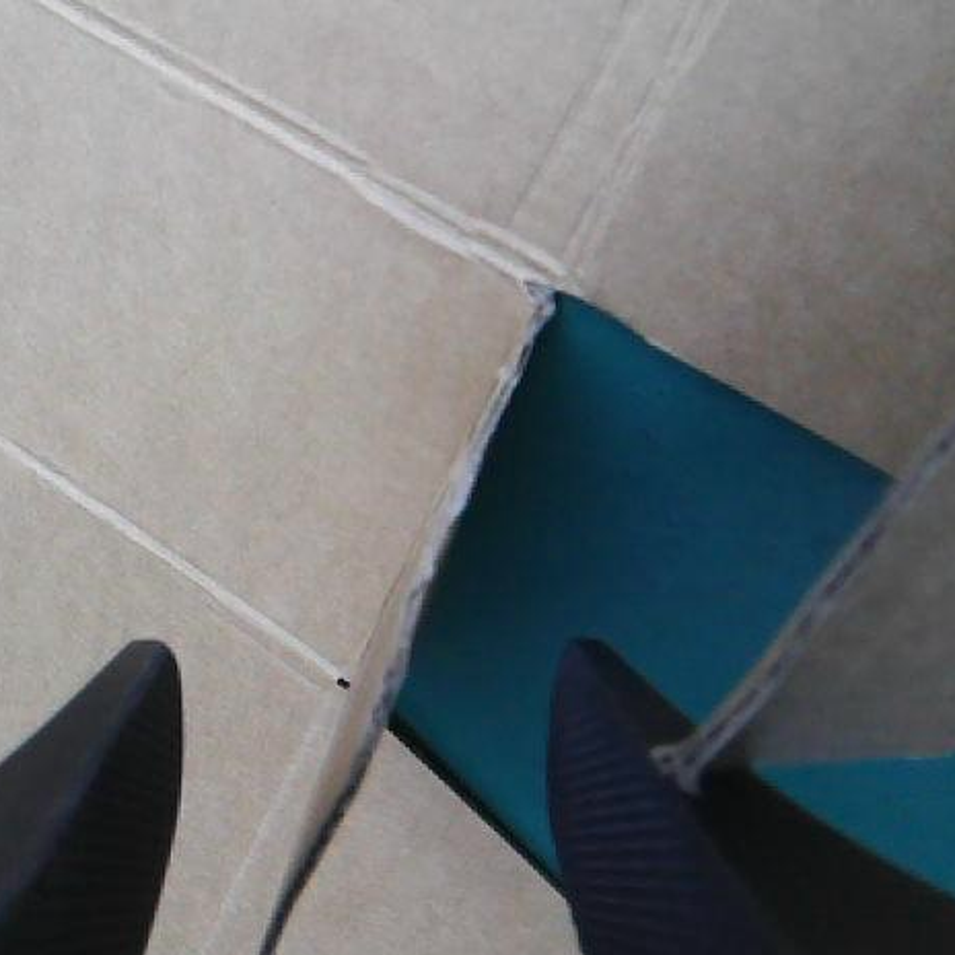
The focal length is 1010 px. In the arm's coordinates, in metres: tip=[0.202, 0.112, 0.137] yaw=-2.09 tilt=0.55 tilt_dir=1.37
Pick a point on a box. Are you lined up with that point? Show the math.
Box: pixel (103, 330)
Going straight down, the gripper lands at: (544, 486)
Gap right in the picture ≈ -0.092 m
Gap up in the picture ≈ 0.007 m
Picture right, in the arm's axes = (cos(yaw), sin(yaw)) = (cos(-2.09), sin(-2.09)) = (-0.496, -0.868)
Picture up, in the arm's axes = (-sin(yaw), cos(yaw)) = (0.868, -0.496)
Move = gap right * picture right + gap up * picture up = -0.092 * (-0.496, -0.868) + 0.007 * (0.868, -0.496) = (0.052, 0.076) m
Target = tip + move = (0.202, 0.112) + (0.052, 0.076) = (0.254, 0.188) m
Length of the move = sqrt(0.052^2 + 0.076^2) = 0.092 m
Lined up (within 0.02 m)? 0.092 >= 0.02, so no
